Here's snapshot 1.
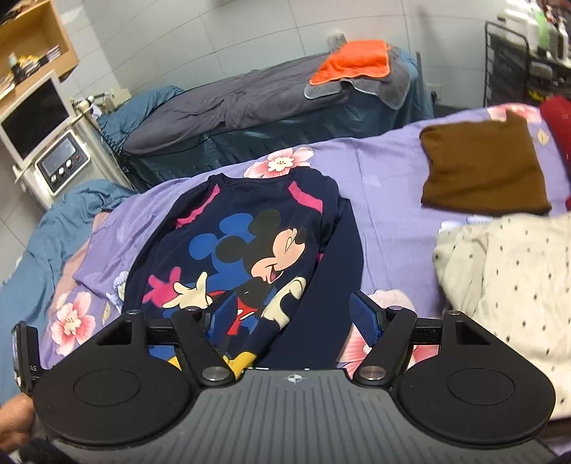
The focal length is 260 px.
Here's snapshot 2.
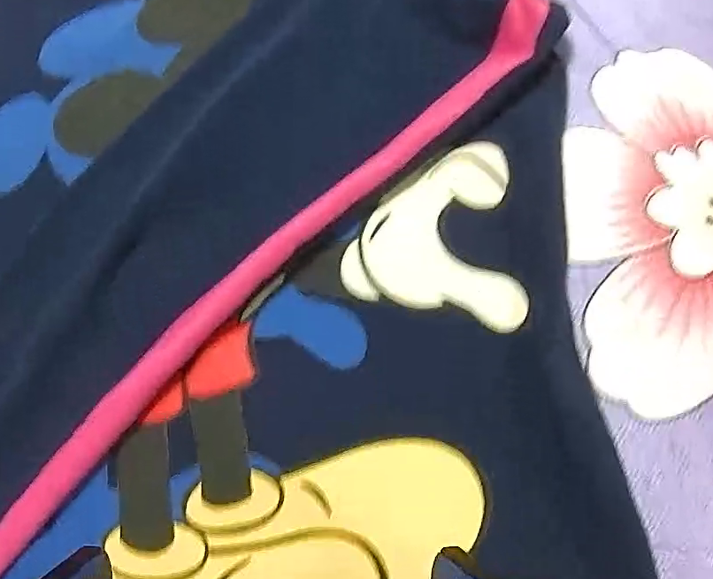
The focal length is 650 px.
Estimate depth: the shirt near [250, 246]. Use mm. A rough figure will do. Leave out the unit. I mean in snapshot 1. 431
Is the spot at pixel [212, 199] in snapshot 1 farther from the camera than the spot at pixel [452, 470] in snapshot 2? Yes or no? yes
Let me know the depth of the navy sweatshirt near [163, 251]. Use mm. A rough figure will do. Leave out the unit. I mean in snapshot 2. 243
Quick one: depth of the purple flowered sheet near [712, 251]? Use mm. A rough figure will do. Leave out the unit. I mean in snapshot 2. 206
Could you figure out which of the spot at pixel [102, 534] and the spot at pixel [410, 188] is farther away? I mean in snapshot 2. spot at pixel [410, 188]
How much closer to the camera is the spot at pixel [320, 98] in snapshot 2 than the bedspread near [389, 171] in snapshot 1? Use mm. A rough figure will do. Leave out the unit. 199
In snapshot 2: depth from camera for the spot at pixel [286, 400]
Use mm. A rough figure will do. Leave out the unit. 210
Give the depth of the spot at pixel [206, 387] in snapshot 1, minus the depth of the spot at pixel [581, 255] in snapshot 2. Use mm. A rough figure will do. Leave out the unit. -163
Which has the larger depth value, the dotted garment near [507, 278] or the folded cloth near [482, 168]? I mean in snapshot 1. folded cloth
